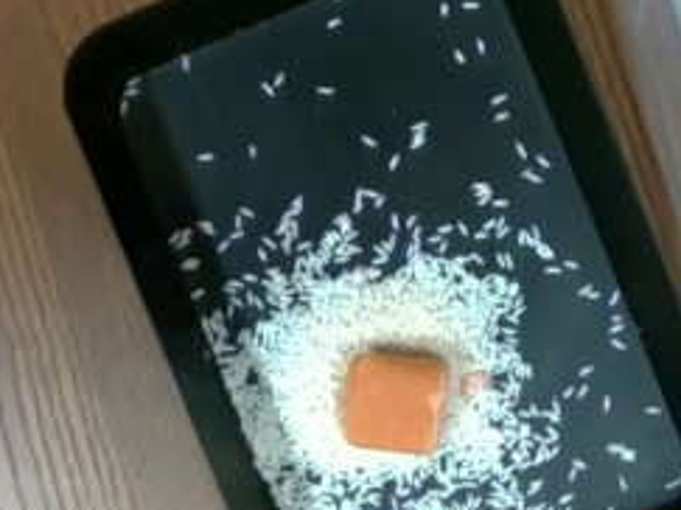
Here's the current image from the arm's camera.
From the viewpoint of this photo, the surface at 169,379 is 38.6 centimetres away.
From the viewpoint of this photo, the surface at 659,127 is 36.8 centimetres away.
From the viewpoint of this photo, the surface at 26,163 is 39.3 centimetres away.
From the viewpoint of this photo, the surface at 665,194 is 37.4 centimetres away.
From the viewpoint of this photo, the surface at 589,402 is 37.2 centimetres away.
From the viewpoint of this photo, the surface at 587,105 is 36.9 centimetres away.
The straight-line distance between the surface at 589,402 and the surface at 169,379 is 17.6 centimetres.
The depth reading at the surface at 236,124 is 38.6 centimetres.
